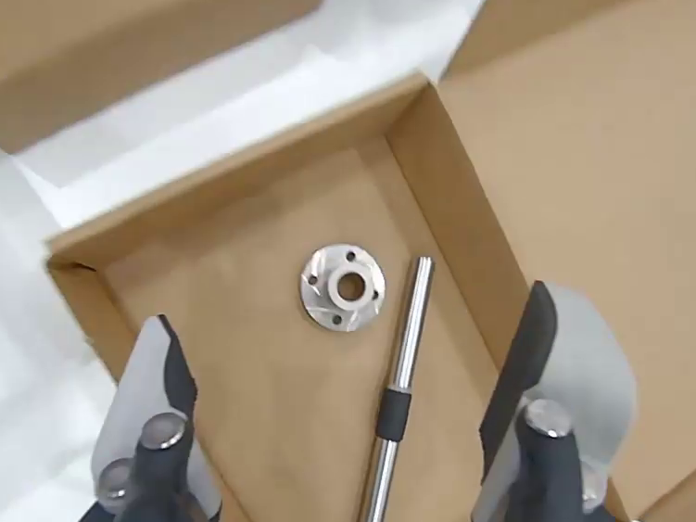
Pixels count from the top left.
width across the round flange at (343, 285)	2.1 inches.
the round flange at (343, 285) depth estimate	11.5 inches.
